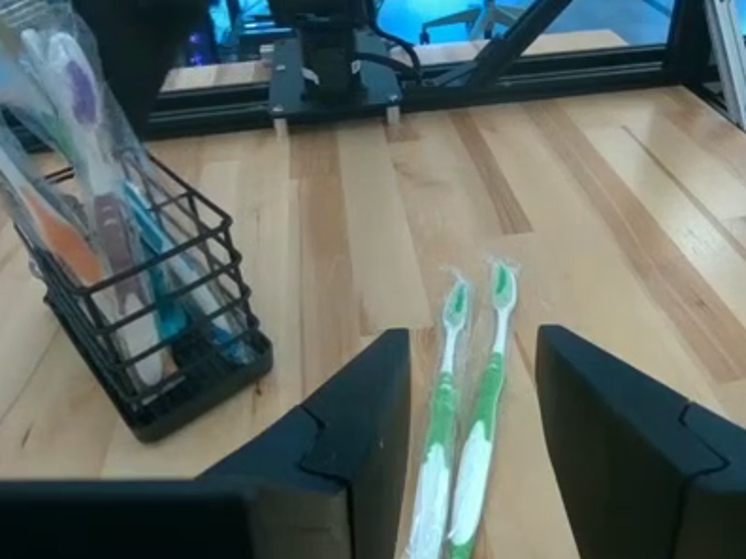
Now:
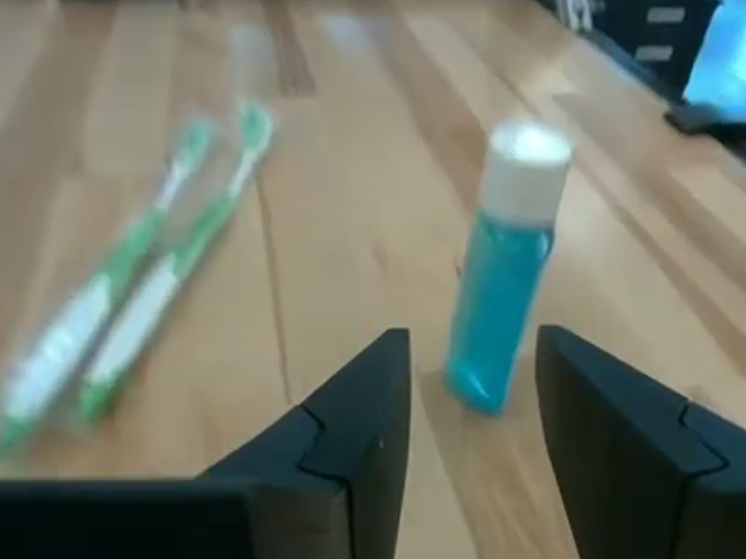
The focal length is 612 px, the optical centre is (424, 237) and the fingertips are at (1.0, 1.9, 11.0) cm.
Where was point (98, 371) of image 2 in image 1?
[458, 533]
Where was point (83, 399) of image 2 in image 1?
[456, 558]
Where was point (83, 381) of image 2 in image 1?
[450, 541]
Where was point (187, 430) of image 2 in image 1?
out of view
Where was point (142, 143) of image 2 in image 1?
[408, 297]
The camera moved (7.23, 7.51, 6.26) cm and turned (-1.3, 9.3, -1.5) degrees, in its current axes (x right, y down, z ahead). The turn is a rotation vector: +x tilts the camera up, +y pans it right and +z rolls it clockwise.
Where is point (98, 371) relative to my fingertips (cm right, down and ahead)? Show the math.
In image 1: (458, 533)
Lens distortion: small
Corrected for the turn = (458, 533) rotated by (1.3, -9.3, 1.5) degrees = (351, 517)
Parallax in x = 351 - 98 = 253 px
Pixels from centre = 351 - 424 = -73 px
Depth = (focal length * move right - pixels from centre * move ahead) / parallax = (612 * 7.23 - (-73) * 6.26) / 253 = (4424.76 - (-456.98)) / 253 = 4881.74 / 253 = 19.3 cm
Right of the camera = (x - centre x) * depth / focal length = (98 - 424) * 19.3 / 612 = -10.3 cm
Down from the camera = (y - centre y) * depth / focal length = (371 - 237) * 19.3 / 612 = 4.2 cm
From the fingertips = (right, down, depth) - fingertips = (-10.3, 4.2, 19.3) - (1.0, 1.9, 11.0) = (-11.3, 2.3, 8.3) cm
Is that point where the fingertips would close? no
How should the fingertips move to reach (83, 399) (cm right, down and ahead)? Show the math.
In image 1: (456, 558)
Lens distortion: small
Corrected for the turn = (456, 558) rotated by (1.3, -9.3, 1.5) degrees = (348, 542)
Parallax in x = 348 - 83 = 265 px
Pixels from centre = 348 - 424 = -76 px
Depth = (focal length * move right - pixels from centre * move ahead) / parallax = (612 * 7.23 - (-76) * 6.26) / 265 = (4424.76 - (-475.76)) / 265 = 4900.52 / 265 = 18.5 cm
Right of the camera = (x - centre x) * depth / focal length = (83 - 424) * 18.5 / 612 = -10.3 cm
Down from the camera = (y - centre y) * depth / focal length = (399 - 237) * 18.5 / 612 = 4.9 cm
From the fingertips = (right, down, depth) - fingertips = (-10.3, 4.9, 18.5) - (1.0, 1.9, 11.0) = (-11.3, 3.0, 7.5) cm
Is that point where the fingertips would close? no
